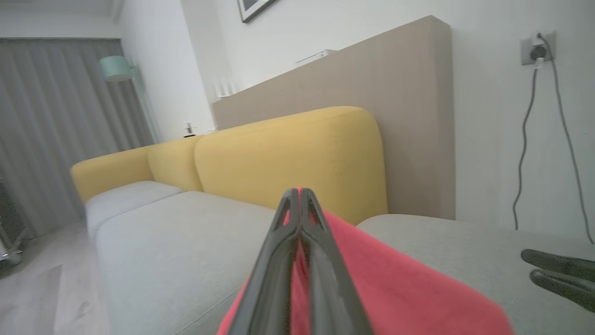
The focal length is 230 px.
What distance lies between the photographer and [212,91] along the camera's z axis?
172.1 centimetres

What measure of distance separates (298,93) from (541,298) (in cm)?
105.1

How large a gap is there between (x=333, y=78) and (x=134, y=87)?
3.106 m

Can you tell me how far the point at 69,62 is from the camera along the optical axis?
7.996 feet

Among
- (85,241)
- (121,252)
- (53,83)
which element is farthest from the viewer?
(53,83)

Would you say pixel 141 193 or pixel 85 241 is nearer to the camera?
pixel 141 193

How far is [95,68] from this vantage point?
2.613 meters

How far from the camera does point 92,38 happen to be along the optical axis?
2.552 metres

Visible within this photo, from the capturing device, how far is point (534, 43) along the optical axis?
647 mm

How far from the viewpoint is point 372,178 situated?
80.8 centimetres

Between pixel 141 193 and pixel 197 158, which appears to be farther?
pixel 141 193

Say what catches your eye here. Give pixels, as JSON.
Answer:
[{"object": "cable", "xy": [569, 141]}]

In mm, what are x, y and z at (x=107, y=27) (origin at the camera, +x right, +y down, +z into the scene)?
(-2331, -1842, 2634)

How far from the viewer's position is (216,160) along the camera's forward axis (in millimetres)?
1227

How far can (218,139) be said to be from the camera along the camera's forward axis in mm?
1209

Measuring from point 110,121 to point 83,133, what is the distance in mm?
308

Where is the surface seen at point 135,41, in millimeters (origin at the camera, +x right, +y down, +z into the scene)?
(-1780, -1495, 2397)

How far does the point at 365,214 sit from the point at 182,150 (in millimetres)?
1298
